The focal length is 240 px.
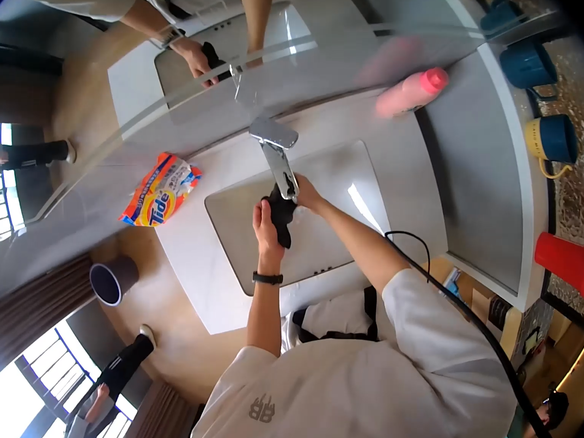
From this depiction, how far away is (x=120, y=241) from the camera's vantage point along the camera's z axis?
4.474 feet

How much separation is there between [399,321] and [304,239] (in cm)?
48.6

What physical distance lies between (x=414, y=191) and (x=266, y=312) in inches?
18.71

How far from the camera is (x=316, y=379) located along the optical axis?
30.5 centimetres

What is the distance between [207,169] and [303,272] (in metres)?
0.43

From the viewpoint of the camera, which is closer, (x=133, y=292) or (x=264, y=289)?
(x=264, y=289)

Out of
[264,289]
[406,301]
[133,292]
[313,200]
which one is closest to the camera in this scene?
[406,301]

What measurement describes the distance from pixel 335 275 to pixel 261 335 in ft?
0.89

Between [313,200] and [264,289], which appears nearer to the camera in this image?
[264,289]

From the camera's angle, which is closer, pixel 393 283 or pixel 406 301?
pixel 406 301

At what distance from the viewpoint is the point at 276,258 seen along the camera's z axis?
19.21 inches

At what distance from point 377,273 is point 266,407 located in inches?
11.82

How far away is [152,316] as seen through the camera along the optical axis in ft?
4.91

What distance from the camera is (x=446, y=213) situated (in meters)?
0.56

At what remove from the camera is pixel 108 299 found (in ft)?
3.90

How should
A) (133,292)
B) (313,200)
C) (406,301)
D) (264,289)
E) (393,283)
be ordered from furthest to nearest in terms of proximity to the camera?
(133,292), (313,200), (264,289), (393,283), (406,301)

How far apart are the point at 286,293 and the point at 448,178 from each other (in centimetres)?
57.6

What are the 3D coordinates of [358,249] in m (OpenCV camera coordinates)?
(0.131, 0.058, 0.445)

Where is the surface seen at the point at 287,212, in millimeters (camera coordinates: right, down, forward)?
(-10, -15, 540)

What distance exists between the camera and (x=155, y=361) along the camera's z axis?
156.6 centimetres

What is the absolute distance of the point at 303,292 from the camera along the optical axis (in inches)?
23.98

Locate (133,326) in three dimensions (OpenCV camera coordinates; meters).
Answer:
(-1.311, 0.881, 1.464)

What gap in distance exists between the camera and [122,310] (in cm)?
142.7
